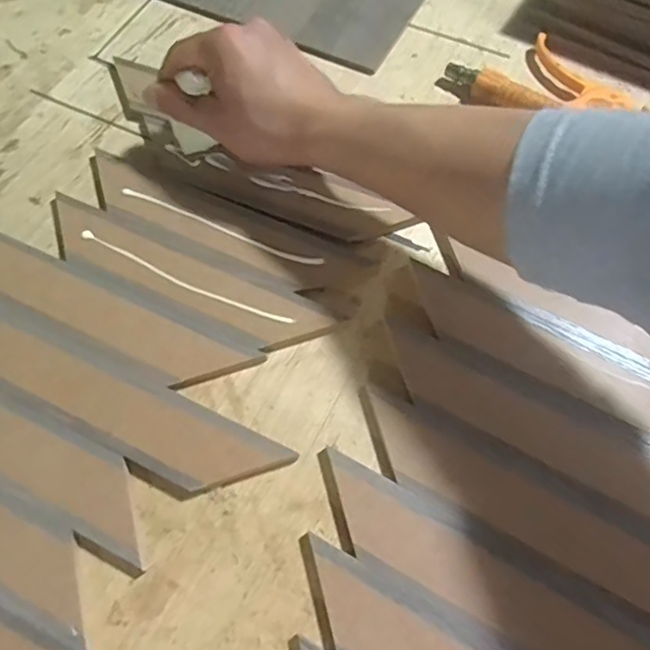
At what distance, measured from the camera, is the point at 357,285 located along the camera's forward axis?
0.389 metres

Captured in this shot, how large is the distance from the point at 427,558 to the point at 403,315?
0.475ft

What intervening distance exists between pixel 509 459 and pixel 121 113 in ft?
1.204

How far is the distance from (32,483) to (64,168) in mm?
226

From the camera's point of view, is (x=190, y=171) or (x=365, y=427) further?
(x=190, y=171)

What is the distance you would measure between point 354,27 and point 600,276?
0.341m

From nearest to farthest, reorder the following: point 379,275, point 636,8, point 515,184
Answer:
point 515,184
point 379,275
point 636,8

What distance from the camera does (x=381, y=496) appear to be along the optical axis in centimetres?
32.4

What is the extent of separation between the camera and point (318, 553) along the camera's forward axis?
0.312m

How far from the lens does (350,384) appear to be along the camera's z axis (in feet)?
1.185

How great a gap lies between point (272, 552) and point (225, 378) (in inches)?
4.17

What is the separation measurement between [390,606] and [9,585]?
0.195 meters

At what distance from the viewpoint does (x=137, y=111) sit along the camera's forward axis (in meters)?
0.445

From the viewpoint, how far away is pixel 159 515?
0.330m

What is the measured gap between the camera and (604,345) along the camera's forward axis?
0.359 metres

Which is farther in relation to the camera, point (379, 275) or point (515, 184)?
point (379, 275)

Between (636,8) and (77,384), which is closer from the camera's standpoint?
(77,384)

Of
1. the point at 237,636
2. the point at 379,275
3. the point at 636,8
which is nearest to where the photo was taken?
the point at 237,636

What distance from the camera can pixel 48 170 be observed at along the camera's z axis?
434 millimetres

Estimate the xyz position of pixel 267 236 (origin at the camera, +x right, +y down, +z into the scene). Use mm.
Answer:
(-38, -59, 399)

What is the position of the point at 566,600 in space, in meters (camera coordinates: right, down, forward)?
(0.121, 0.138, 0.298)

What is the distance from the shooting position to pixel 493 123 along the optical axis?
29.0cm

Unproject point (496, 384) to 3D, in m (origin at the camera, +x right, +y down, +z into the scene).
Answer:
(0.102, 0.035, 0.352)
